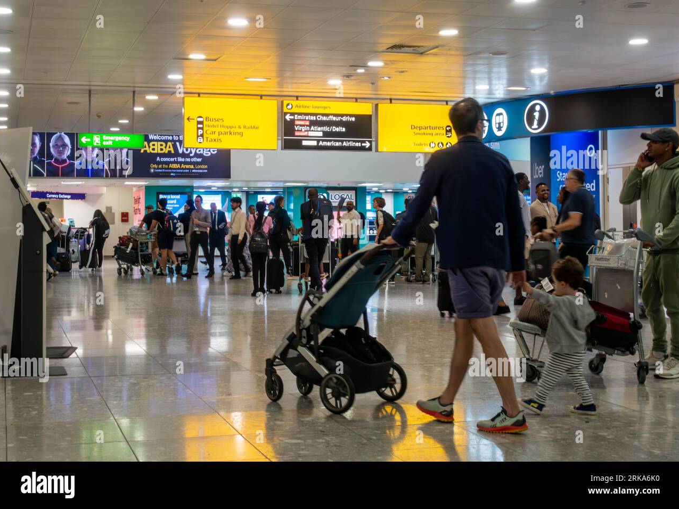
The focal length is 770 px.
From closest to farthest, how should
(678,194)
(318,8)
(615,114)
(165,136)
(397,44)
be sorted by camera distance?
(678,194)
(318,8)
(397,44)
(615,114)
(165,136)

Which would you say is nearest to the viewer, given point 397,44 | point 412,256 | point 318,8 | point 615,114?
point 318,8

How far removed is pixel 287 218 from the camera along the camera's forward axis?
13337 mm

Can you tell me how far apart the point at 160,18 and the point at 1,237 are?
4771mm

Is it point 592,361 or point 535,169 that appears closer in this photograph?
point 592,361

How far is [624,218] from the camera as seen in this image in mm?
15705

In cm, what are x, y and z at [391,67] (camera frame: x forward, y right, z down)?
(1326, 90, -323)

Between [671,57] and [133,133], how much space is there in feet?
36.7

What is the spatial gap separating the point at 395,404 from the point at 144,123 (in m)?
16.8

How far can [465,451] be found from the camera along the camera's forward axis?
3.92 m

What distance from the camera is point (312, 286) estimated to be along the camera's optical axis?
1368 centimetres

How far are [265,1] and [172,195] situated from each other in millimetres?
23554

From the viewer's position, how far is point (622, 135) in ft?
49.7

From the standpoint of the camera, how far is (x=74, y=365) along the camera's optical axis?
6.43 metres

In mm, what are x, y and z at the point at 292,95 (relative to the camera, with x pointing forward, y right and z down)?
(16142, -996, -3352)

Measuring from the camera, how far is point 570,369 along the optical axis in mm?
4760

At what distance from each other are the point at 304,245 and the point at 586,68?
5882mm

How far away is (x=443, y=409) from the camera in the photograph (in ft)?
14.8

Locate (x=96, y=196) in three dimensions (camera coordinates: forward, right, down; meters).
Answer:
(35.07, -11.11, -2.66)

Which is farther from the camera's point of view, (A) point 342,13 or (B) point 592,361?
(A) point 342,13

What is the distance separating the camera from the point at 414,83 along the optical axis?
1485cm

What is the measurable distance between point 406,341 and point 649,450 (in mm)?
3941
